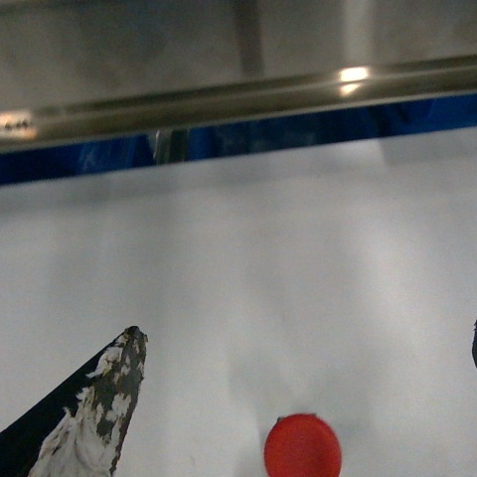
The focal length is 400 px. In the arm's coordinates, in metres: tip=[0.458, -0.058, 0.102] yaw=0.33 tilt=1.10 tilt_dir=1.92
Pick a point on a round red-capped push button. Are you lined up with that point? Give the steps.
Round red-capped push button: pixel (301, 448)
Where the gripper would land if lowered vertically: (311, 417)
Error right in the image ≈ -0.006 m
Error up in the image ≈ -0.014 m
Image right, in the arm's axes = (cos(yaw), sin(yaw)) = (cos(0.33), sin(0.33)) = (0.946, 0.324)
Image up, in the arm's axes = (-sin(yaw), cos(yaw)) = (-0.324, 0.946)
Move = error right × image right + error up × image up = -0.006 × (0.946, 0.324) + (-0.014) × (-0.324, 0.946) = (-0.001, -0.015) m
Goal = tip + move = (0.458, -0.058) + (-0.001, -0.015) = (0.457, -0.073) m
Distance to move = √((-0.001)² + (-0.015)²) = 0.015 m
Lined up (within 0.02 m)? 0.015 < 0.02, so yes
